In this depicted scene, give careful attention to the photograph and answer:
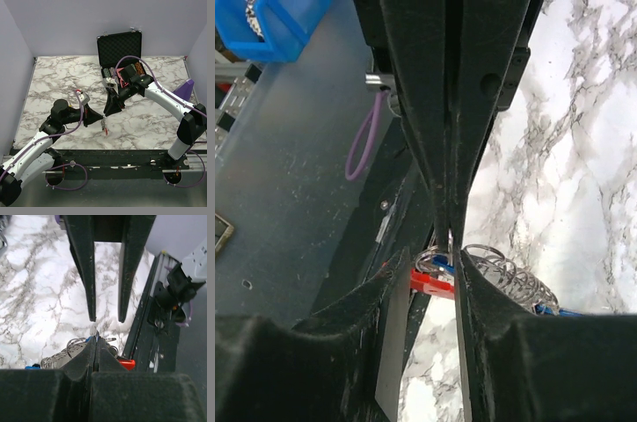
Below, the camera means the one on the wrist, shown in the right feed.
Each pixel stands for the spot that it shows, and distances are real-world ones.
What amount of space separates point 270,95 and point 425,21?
66.7cm

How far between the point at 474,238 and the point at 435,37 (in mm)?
294

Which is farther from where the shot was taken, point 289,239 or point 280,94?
point 280,94

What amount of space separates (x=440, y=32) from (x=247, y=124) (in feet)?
2.208

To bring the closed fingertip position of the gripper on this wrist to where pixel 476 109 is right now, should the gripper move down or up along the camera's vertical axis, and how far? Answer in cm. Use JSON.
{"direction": "up", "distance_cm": 6.0}

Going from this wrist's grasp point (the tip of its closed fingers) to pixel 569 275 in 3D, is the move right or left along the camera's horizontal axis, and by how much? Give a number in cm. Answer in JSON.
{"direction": "right", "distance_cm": 13.9}

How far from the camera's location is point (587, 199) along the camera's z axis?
35.1 cm

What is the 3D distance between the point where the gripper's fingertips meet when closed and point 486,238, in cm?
24.4

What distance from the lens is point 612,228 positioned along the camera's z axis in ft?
1.080

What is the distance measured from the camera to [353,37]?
0.632 metres

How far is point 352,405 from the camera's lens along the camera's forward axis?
0.066 meters

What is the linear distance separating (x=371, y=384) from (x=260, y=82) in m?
0.779

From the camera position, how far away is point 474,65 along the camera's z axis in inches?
4.80

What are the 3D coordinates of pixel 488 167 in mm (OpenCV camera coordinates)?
(76, -53, 417)

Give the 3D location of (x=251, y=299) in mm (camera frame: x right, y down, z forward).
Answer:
(-248, 126, 503)

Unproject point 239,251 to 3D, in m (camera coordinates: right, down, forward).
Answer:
(-0.290, 0.062, 0.552)

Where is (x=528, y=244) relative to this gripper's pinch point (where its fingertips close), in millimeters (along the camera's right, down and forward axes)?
(106, 14, 212)

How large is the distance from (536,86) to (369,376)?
1.417 ft

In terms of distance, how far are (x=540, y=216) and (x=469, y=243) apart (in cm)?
8.3

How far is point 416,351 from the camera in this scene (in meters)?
0.371

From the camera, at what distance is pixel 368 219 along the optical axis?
0.464 metres

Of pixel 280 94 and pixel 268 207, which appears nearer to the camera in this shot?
pixel 268 207

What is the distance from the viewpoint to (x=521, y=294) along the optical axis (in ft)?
0.743

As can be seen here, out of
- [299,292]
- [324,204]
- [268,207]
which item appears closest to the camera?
[299,292]

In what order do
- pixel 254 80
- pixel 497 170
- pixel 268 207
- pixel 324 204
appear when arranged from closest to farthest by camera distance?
pixel 497 170 < pixel 324 204 < pixel 268 207 < pixel 254 80

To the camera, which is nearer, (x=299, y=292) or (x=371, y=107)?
(x=299, y=292)

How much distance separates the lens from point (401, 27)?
0.113 metres
